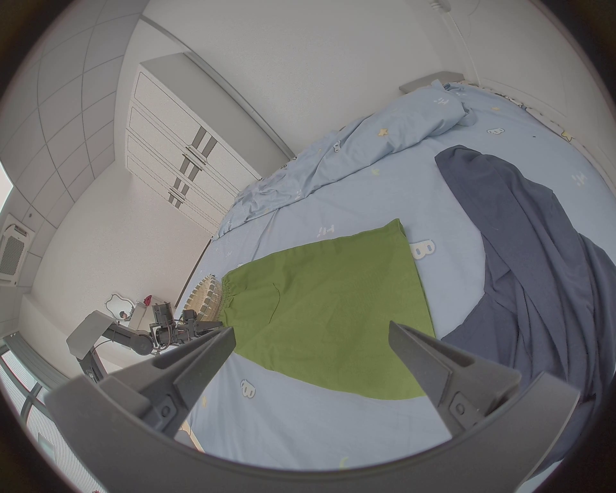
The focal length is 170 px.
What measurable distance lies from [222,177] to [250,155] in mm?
359

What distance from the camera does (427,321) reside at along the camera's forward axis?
0.175 m

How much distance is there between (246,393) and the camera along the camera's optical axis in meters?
0.272

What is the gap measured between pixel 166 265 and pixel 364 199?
3603mm

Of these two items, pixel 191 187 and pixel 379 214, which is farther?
pixel 191 187

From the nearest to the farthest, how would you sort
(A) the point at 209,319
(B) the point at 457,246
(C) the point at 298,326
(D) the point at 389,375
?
(D) the point at 389,375 < (B) the point at 457,246 < (C) the point at 298,326 < (A) the point at 209,319

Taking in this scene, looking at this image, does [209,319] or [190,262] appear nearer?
[209,319]

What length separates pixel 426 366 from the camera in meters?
0.051

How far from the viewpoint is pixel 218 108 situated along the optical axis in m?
1.021

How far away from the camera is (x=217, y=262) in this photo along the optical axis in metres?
0.873

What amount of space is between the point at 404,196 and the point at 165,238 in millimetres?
3582

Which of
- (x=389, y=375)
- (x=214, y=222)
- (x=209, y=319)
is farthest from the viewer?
(x=214, y=222)

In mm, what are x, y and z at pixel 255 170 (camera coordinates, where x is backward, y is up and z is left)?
(-1247, 618, 422)

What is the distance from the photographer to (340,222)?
405mm

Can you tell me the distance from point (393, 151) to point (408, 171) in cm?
12.3

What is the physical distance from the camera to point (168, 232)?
8.158ft

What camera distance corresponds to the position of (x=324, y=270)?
332mm

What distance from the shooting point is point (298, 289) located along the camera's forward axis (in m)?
0.346

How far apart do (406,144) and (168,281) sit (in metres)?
3.779

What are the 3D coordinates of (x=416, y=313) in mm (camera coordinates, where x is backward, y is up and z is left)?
(-190, -89, -147)

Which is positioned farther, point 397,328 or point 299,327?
point 299,327

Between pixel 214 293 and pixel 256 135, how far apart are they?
1427 mm

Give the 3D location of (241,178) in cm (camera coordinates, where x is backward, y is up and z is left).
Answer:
(-134.4, 59.6, 58.2)
